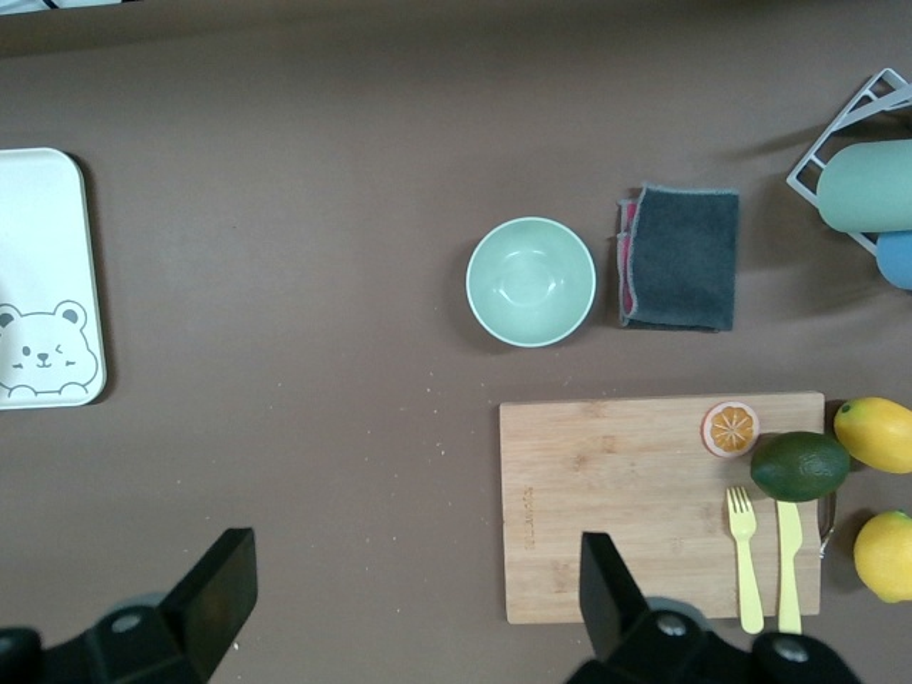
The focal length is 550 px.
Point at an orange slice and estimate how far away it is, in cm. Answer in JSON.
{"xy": [730, 428], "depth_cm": 55.7}
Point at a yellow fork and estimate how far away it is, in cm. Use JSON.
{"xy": [743, 523], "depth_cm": 55.9}
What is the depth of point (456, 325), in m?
0.573
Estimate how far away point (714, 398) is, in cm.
55.9
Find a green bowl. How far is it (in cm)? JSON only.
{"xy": [530, 277], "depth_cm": 55.3}
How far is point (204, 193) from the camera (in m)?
0.569
